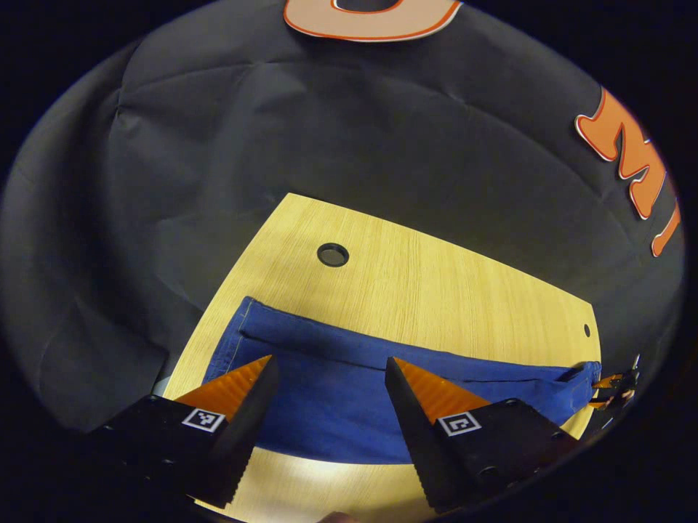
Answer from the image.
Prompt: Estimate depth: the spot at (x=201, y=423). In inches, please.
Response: About 2.0 inches from the camera.

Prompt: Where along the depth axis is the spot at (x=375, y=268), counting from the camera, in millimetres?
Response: Somewhere near 398 millimetres.

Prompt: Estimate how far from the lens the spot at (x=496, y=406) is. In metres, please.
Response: Close to 0.065 metres.

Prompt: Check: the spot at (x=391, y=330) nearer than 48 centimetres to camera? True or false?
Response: true

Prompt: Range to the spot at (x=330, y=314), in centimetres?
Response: Depth: 31.8 centimetres.

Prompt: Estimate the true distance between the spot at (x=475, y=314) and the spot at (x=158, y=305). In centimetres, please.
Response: It's about 92.9 centimetres.

